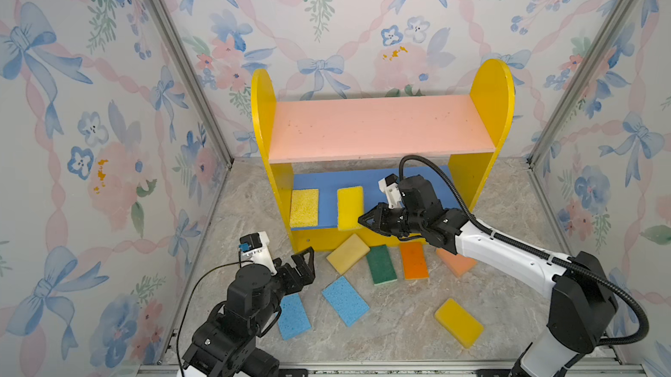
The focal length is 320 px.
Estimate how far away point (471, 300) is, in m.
0.889
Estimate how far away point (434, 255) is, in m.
0.979
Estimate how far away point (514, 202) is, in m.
1.108
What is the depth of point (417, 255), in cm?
96.0
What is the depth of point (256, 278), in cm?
52.2
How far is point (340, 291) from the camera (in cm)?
88.6
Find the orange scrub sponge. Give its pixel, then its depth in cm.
(414, 257), 96.2 cm
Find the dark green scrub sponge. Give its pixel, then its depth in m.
(378, 260), 0.946 m
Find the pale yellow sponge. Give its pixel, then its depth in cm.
(353, 249), 96.1 cm
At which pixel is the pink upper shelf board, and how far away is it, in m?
(456, 132), 0.886 m
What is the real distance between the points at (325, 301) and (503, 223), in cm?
62.4
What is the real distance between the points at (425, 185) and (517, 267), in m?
0.220
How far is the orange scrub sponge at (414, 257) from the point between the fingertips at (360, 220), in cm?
25.1
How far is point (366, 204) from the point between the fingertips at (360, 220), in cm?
4.6
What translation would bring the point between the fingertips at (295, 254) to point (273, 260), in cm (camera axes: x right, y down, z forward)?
-4.8, 1.3, -0.8
